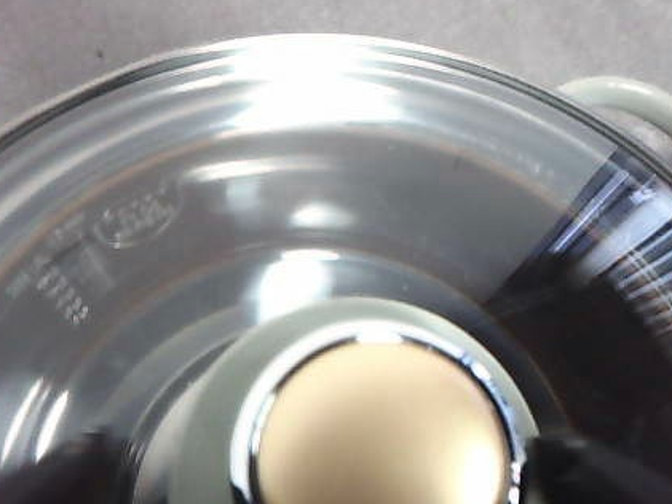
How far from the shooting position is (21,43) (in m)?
0.37

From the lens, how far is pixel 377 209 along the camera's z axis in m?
0.22

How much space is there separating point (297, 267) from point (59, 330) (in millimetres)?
71

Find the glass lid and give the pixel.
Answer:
[122,236]

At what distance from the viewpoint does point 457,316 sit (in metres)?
0.22

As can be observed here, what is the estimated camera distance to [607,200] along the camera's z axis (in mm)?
205

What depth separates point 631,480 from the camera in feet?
0.34

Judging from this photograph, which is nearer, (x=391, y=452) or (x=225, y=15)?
(x=391, y=452)

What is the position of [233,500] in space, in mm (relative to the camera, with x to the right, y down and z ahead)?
(-16, 40, 114)

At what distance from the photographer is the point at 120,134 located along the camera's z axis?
20.0 centimetres

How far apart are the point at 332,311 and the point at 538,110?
10.9 cm

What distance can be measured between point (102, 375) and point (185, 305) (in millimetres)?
31

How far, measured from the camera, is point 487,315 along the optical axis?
0.736 ft

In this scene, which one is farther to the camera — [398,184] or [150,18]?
[150,18]

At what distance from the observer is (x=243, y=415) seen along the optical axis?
0.381 ft

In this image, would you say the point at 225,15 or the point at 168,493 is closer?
the point at 168,493

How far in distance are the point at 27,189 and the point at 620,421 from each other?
178 millimetres

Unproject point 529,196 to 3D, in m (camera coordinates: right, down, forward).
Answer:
(0.056, -0.016, 0.212)
